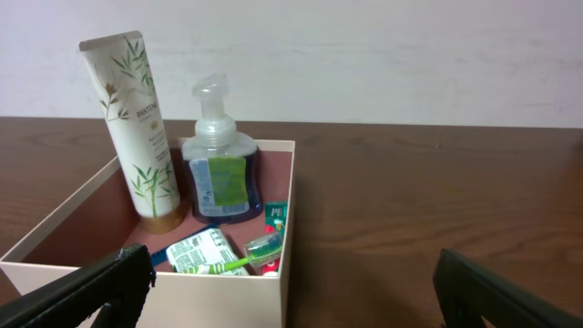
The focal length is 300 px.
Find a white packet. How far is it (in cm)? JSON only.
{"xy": [201, 248], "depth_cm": 27.6}
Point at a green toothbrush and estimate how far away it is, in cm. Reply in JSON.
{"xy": [237, 263], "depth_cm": 25.4}
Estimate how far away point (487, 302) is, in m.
0.069
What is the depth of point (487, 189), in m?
0.411
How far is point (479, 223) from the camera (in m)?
0.351
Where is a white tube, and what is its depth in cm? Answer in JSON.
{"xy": [135, 128], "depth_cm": 26.6}
